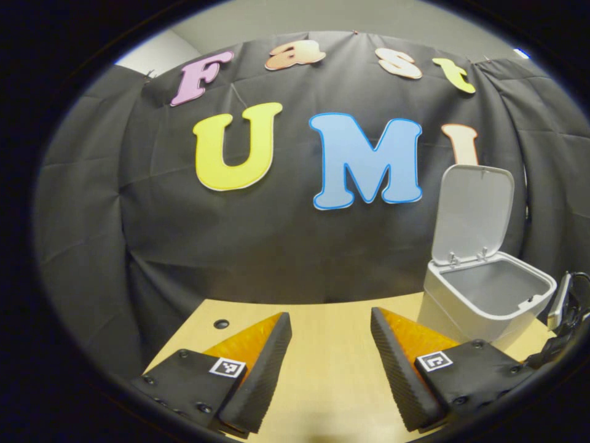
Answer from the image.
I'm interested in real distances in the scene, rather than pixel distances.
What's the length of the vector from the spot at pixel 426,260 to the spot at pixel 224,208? approx. 893 millimetres
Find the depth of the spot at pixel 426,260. approx. 709 millimetres
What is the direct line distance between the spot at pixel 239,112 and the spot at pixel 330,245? approx. 740 millimetres
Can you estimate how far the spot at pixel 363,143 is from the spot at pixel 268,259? approx. 633 millimetres
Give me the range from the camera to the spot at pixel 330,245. approx. 743 millimetres
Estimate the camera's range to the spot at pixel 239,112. approx. 706 millimetres
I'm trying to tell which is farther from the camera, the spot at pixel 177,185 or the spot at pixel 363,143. the spot at pixel 177,185
